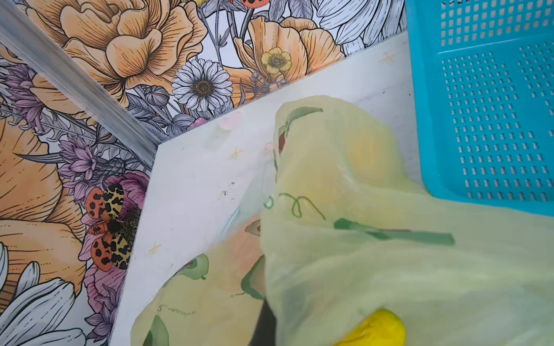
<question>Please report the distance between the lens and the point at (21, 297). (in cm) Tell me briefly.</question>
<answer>About 36.5 cm from the camera.</answer>
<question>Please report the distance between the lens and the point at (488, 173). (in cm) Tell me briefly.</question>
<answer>About 29.7 cm from the camera.</answer>
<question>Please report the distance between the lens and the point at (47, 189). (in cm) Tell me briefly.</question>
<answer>About 42.3 cm from the camera.</answer>
